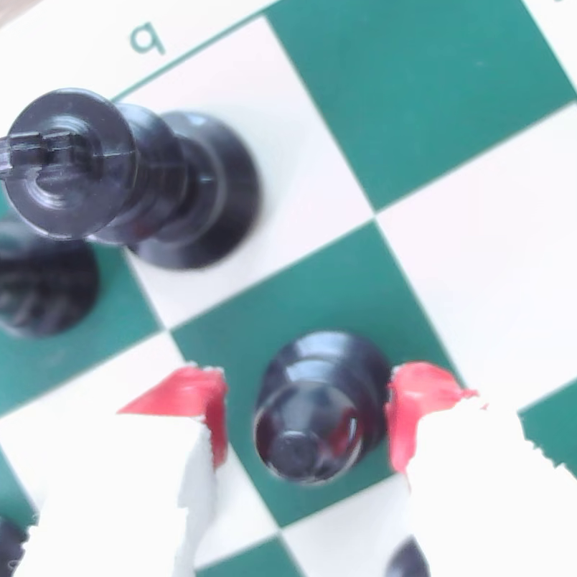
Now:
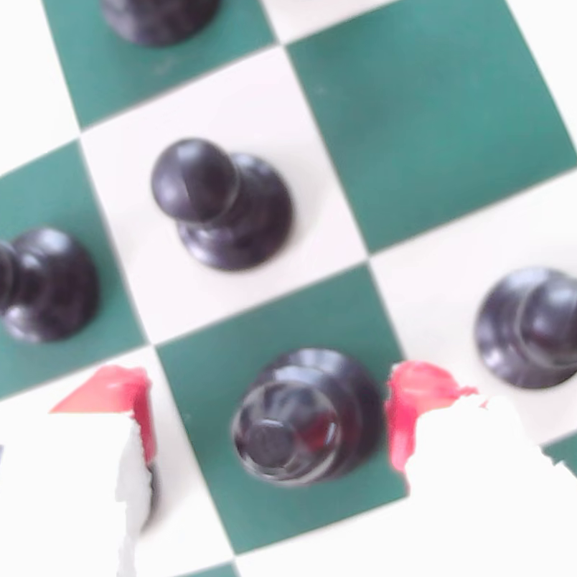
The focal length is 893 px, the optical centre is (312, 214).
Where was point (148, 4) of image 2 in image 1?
[24, 320]
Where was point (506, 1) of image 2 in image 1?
[396, 259]
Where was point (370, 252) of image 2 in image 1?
[282, 528]
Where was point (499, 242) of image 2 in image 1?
[405, 509]
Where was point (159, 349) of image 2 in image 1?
out of view
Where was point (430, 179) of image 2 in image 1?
hidden
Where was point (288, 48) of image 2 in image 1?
[174, 333]
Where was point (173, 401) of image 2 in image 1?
out of view
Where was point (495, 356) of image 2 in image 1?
out of view
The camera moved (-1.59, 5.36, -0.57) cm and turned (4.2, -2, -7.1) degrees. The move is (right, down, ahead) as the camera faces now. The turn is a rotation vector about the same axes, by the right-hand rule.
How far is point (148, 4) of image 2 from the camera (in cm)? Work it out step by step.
In image 1: (24, 320)
Lens distortion: too large to triangulate
Depth ≈ 13.5 cm
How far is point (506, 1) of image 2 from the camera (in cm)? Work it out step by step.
In image 1: (396, 259)
Lens distortion: too large to triangulate
Depth ≈ 14.0 cm
